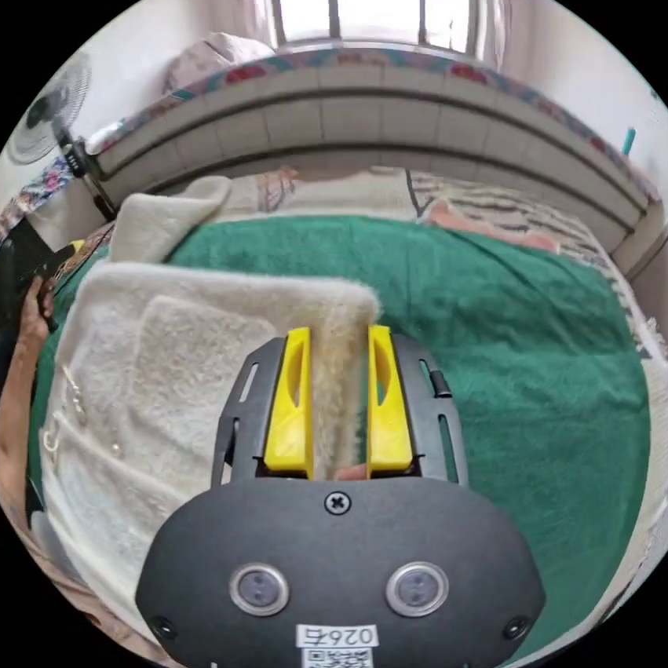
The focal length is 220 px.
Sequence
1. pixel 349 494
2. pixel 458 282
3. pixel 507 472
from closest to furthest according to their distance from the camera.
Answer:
1. pixel 349 494
2. pixel 507 472
3. pixel 458 282

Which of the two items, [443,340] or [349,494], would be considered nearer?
[349,494]

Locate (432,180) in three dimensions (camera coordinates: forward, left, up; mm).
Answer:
(348, -188, 302)

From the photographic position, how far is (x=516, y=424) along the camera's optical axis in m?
0.15

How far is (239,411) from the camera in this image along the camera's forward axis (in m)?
0.07

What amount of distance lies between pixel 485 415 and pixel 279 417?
17.7cm

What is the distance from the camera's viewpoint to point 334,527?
1.53 inches

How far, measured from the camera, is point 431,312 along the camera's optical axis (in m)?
0.20

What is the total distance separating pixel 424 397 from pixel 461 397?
0.12 meters

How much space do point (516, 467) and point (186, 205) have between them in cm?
55.0

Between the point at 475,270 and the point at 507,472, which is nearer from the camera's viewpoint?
the point at 507,472

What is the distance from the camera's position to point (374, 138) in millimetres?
645

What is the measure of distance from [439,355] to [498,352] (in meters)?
0.06

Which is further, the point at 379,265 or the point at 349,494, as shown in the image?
the point at 379,265

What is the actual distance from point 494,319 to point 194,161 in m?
1.20

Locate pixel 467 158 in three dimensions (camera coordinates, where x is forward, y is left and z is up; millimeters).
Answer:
(630, -533, 720)

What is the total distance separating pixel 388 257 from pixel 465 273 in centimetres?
9.1

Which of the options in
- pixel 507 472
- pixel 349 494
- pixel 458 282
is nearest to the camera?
pixel 349 494

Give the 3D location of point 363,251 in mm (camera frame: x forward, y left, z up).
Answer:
(240, -32, 94)

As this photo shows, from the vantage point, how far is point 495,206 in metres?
0.30

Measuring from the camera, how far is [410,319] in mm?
204

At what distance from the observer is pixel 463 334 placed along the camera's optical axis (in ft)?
0.63

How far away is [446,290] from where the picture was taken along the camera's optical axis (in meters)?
0.21
